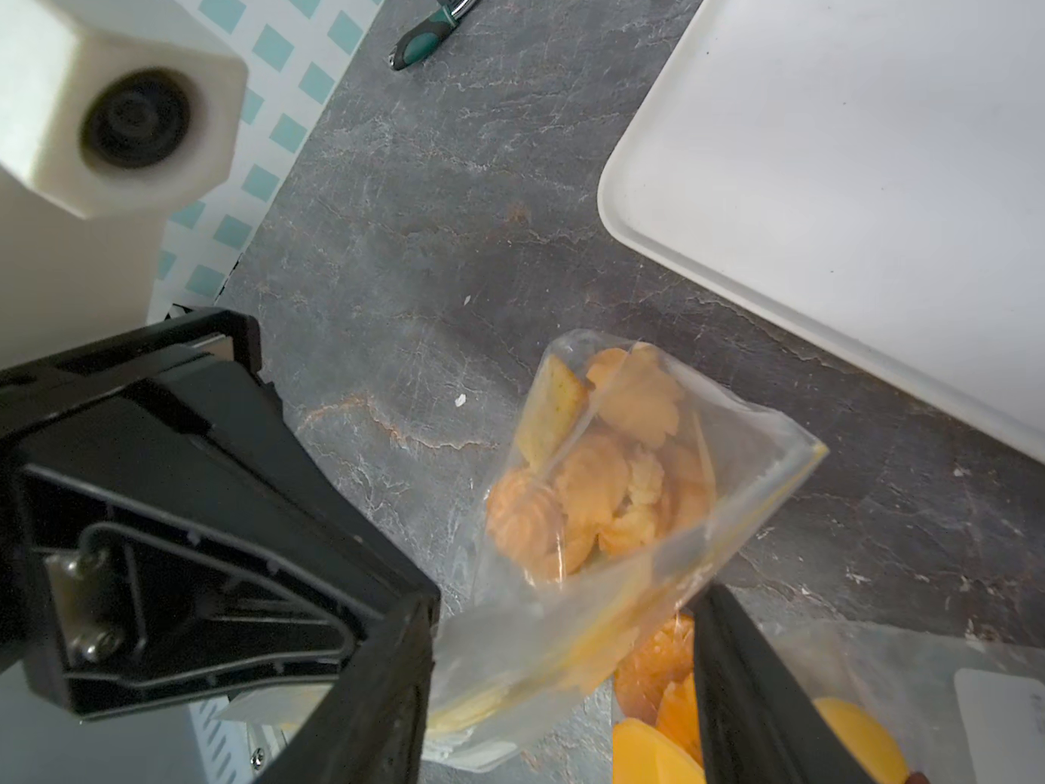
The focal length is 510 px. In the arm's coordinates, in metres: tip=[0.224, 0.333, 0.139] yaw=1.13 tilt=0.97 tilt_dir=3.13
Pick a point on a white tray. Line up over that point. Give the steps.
White tray: pixel (957, 141)
Spot straight below the gripper: (730, 602)
Error right in the image ≈ 0.107 m
Error up in the image ≈ 0.155 m
Image right, in the arm's axes = (cos(yaw), sin(yaw)) = (cos(1.13), sin(1.13)) = (0.427, 0.904)
Image up, in the arm's axes = (-sin(yaw), cos(yaw)) = (-0.904, 0.427)
Move = error right × image right + error up × image up = 0.107 × (0.427, 0.904) + 0.155 × (-0.904, 0.427) = (-0.094, 0.163) m
Goal = tip + move = (0.224, 0.333) + (-0.094, 0.163) = (0.130, 0.496) m
Length of the move = √((-0.094)² + 0.163²) = 0.188 m
Lined up before moving (within 0.02 m)? 0.188 ≥ 0.02, so no
